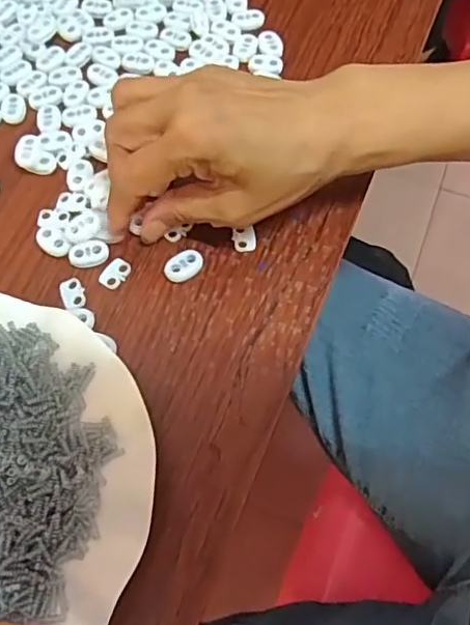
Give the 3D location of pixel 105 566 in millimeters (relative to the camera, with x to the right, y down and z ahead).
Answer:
(-57, 111, 252)

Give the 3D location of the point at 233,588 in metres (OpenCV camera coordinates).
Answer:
(-0.002, 0.405, 0.854)

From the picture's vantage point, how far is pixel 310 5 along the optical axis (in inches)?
16.81

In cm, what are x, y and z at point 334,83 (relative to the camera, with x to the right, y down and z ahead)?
(5.0, -11.5, 30.1)

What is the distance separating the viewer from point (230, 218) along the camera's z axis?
313mm

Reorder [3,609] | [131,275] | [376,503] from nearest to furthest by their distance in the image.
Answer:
[3,609]
[131,275]
[376,503]

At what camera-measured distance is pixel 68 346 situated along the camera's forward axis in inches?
11.58

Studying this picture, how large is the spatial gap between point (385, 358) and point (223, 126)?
24.5 centimetres

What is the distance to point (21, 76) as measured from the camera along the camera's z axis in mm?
392

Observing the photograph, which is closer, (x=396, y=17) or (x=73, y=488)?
(x=73, y=488)

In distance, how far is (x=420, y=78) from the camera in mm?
311

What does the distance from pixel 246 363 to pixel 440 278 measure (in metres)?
1.093

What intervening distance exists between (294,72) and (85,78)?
0.454 ft

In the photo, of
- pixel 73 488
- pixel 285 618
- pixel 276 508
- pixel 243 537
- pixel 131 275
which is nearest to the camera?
pixel 73 488

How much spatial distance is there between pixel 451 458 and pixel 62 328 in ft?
0.942

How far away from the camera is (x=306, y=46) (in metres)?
0.410

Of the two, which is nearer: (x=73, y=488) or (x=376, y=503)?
(x=73, y=488)

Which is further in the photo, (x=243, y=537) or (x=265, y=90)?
(x=243, y=537)

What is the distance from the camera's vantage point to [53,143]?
368mm

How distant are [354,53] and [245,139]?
0.177 m

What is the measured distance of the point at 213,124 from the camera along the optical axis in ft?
0.911

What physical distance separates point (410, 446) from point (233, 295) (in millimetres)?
191

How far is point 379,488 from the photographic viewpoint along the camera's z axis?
1.457 feet
